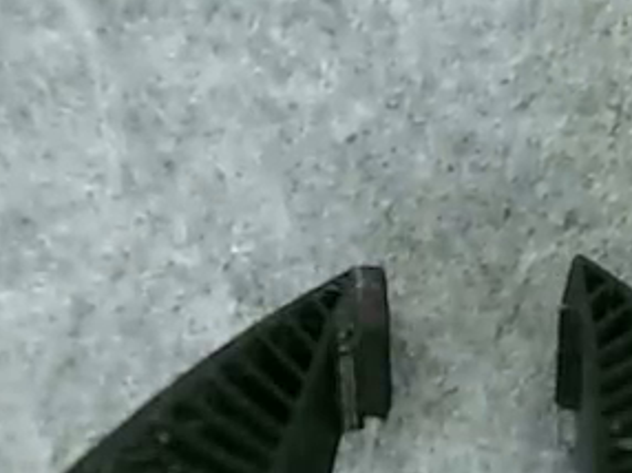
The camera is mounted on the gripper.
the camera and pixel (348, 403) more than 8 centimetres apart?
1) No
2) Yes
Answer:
2
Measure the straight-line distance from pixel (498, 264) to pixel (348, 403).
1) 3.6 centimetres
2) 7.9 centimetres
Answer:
1
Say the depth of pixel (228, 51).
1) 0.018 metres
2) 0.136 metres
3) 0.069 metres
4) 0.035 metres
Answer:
2
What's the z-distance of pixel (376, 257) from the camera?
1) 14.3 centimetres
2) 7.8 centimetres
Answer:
1
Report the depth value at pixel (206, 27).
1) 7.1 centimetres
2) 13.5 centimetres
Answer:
2
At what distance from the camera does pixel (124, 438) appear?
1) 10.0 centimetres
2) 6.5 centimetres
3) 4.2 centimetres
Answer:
1
